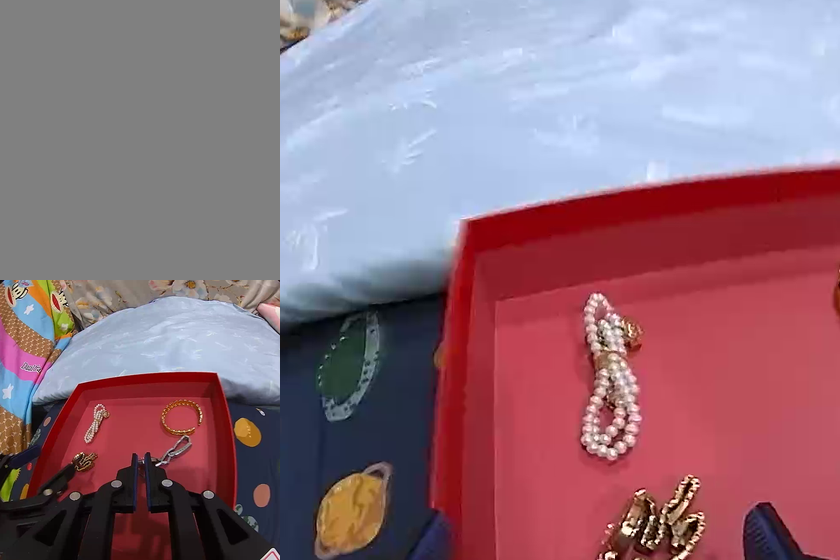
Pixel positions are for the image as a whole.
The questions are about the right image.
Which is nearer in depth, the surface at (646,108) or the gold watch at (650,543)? the gold watch at (650,543)
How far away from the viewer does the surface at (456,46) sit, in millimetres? 477 millimetres
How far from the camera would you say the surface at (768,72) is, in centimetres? 32.7 centimetres
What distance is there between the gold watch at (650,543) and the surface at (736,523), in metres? 0.031 metres
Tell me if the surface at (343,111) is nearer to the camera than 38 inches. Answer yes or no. yes
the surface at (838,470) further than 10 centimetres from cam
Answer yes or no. yes
